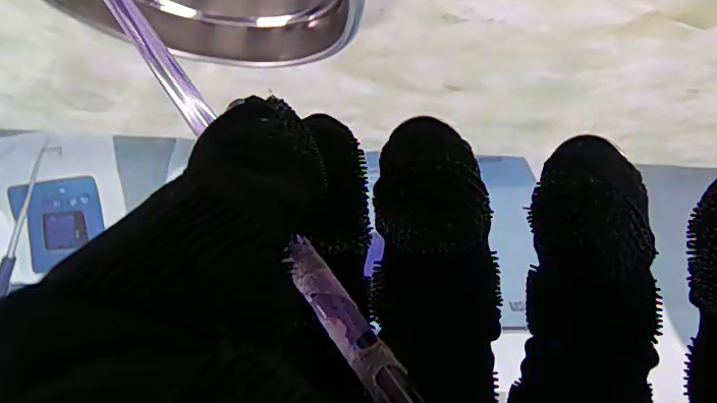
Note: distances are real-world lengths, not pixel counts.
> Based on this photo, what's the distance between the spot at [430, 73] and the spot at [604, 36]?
107 mm
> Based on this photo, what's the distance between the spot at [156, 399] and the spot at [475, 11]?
220 mm
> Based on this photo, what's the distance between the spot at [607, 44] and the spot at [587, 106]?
93 mm
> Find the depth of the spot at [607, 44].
249 mm
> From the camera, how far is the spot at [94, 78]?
421 mm
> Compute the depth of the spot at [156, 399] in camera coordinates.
57 mm
